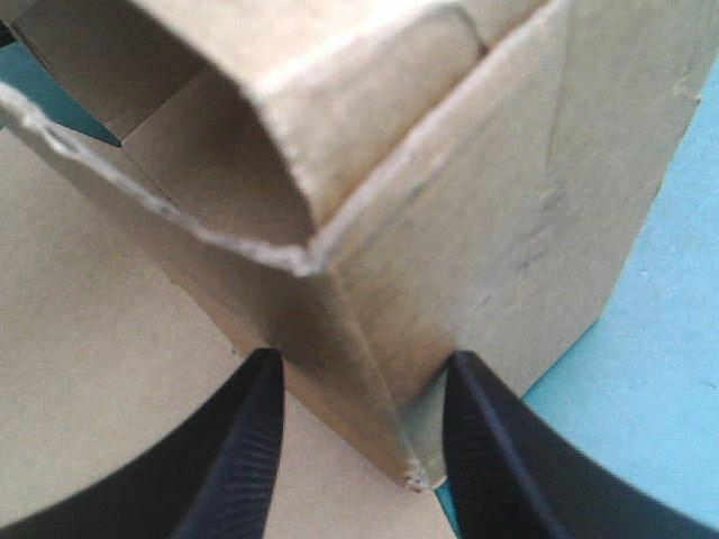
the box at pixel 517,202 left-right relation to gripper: right
